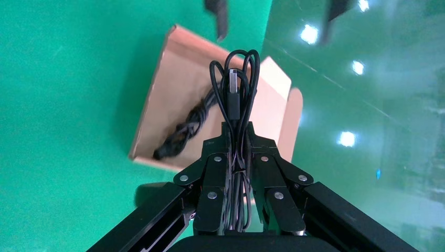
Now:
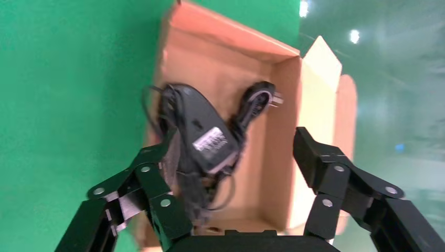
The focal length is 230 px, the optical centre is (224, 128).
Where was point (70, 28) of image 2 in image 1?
[112, 18]
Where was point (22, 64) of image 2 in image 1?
[85, 36]
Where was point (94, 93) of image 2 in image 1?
[120, 58]
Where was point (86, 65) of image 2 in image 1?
[118, 41]
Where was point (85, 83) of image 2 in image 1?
[116, 52]
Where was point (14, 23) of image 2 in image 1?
[84, 13]
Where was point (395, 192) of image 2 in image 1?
on the gripper
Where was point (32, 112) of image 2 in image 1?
[86, 63]
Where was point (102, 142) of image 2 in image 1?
[121, 88]
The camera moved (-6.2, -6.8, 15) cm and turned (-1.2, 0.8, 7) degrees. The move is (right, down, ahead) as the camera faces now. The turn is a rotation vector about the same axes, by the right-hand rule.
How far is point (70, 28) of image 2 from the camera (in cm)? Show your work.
In image 1: (112, 18)
Lens distortion: small
Without the rotation = (112, 18) rotated by (1.2, -0.8, -7) degrees = (94, 26)
Disparity in x = 94 - 70 = 24 px
Pixels from centre = 94 - 224 = -130 px
Depth = (focal length · move right - pixels from centre · move ahead) / disparity = (230 · (-6.2) - (-130) · 15) / 24 = (-1426 - (-1950)) / 24 = 524 / 24 = 21.8 cm
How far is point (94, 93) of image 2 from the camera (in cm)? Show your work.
In image 1: (120, 58)
Lens distortion: small
Without the rotation = (120, 58) rotated by (1.2, -0.8, -7) degrees = (107, 66)
Disparity in y = 66 - 93 = -27 px
Pixels from centre = 66 - 128 = -62 px
Depth = (focal length · move down - pixels from centre · move ahead) / disparity = (230 · (-6.8) - (-62) · 15) / (-27) = (-1564 - (-930)) / (-27) = -634 / (-27) = 23.5 cm
